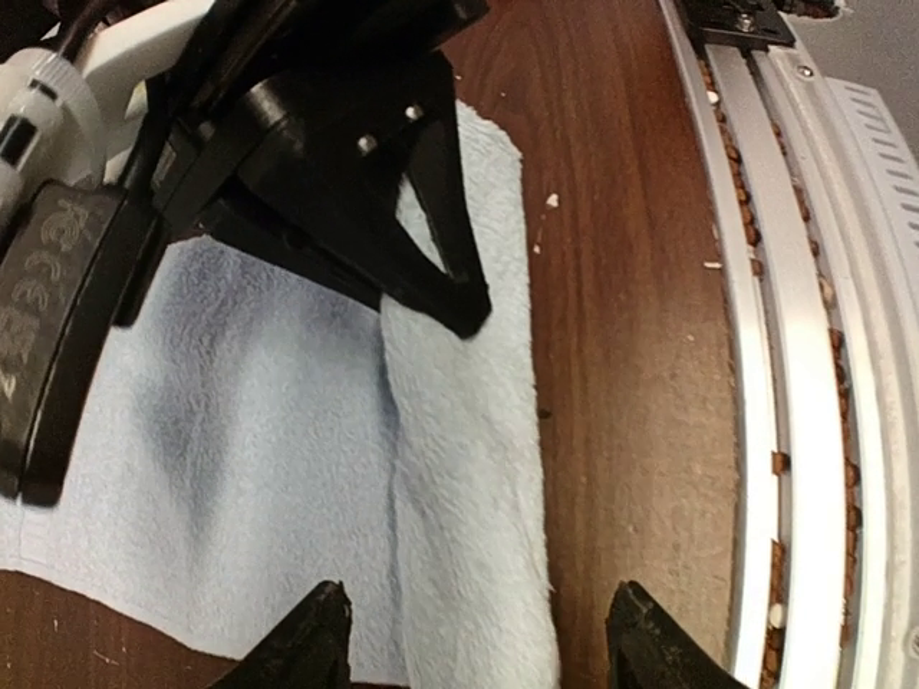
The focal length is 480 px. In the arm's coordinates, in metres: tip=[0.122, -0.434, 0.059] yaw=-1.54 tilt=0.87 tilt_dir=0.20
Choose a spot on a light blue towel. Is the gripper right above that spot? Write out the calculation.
Light blue towel: pixel (282, 438)
Going straight down, the gripper lands at: (491, 602)
Gap right in the picture ≈ -0.079 m
Gap up in the picture ≈ 0.050 m
Picture right, in the arm's axes = (cos(yaw), sin(yaw)) = (cos(-1.54), sin(-1.54)) = (0.031, -1.000)
Picture up, in the arm's axes = (-sin(yaw), cos(yaw)) = (1.000, 0.031)
Move = gap right · picture right + gap up · picture up = -0.079 · (0.031, -1.000) + 0.050 · (1.000, 0.031) = (0.048, 0.081) m
New position = tip + move = (0.122, -0.434) + (0.048, 0.081) = (0.170, -0.353) m
Length of the move = √(0.048² + 0.081²) = 0.094 m
Lined up (within 0.02 m)? 0.094 ≥ 0.02, so no
